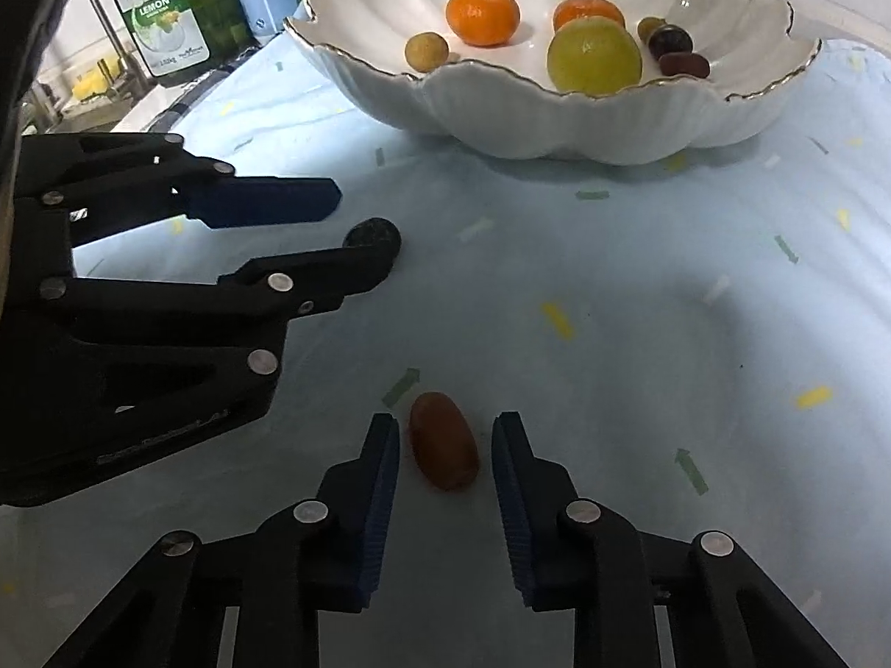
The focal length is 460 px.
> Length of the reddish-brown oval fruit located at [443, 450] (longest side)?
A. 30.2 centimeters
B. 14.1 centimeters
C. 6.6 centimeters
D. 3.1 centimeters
D
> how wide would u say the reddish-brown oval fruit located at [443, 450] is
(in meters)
0.018 meters
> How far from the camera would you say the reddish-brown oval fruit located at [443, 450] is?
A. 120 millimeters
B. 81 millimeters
A
